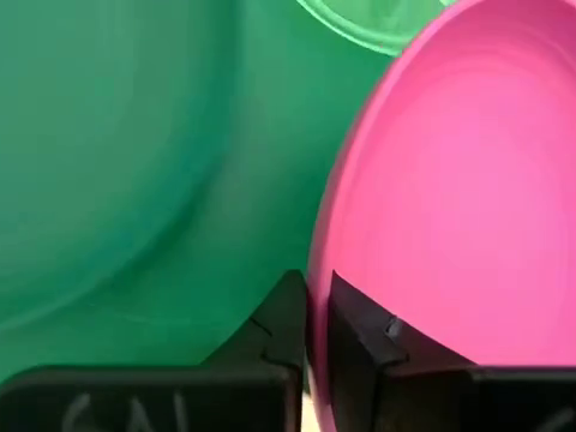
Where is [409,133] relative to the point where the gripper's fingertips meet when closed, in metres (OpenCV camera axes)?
(0.035, -0.046, 0.023)

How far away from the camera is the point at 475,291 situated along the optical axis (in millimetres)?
156

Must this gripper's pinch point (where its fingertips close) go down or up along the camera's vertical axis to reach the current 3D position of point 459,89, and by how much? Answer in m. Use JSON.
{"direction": "up", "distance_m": 0.063}

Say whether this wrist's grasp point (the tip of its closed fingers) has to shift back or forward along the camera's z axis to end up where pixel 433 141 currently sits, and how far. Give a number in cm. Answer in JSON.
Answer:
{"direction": "forward", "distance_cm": 3.0}

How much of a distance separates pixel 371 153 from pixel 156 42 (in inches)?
4.66

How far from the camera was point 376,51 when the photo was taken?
0.686 ft

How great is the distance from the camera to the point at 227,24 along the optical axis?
0.633ft

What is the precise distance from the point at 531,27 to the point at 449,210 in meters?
0.071

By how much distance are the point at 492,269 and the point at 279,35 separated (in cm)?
15.1

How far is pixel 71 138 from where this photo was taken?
163mm

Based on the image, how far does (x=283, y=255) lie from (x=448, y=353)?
133 mm

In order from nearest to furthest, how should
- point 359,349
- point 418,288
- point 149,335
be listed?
point 359,349
point 418,288
point 149,335

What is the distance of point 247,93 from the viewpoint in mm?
196

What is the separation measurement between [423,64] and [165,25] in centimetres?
11.9

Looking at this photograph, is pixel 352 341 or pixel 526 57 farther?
pixel 526 57

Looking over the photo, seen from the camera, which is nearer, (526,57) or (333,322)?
(333,322)

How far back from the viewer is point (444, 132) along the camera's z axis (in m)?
0.141

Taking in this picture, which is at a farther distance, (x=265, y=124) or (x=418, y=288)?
(x=265, y=124)

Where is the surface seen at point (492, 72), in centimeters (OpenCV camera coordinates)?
(7.5, -5.2, 14.5)

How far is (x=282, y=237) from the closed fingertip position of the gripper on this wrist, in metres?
0.086

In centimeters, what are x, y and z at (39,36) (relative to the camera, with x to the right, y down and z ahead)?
(-10.9, -7.8, 16.5)

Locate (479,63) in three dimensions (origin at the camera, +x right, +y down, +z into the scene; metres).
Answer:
(0.068, -0.054, 0.141)

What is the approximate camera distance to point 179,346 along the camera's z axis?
17.8 centimetres

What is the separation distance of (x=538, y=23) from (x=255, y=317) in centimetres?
14.6

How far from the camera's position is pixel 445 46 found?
129mm

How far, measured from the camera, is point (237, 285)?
0.616ft

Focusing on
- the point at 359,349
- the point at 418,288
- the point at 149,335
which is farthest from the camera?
the point at 149,335
